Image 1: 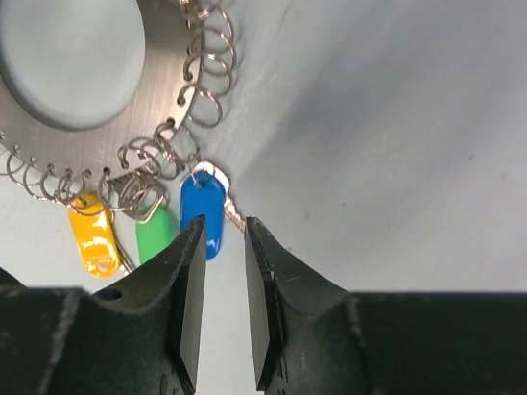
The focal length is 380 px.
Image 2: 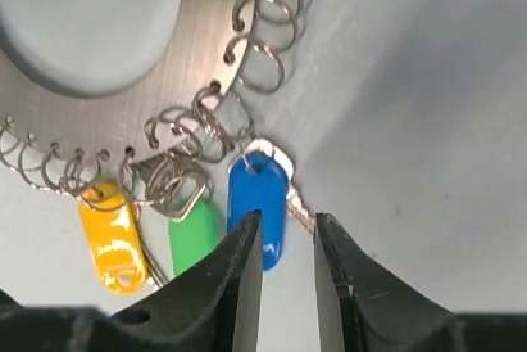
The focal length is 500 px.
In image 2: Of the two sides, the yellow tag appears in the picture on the left.
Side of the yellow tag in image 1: left.
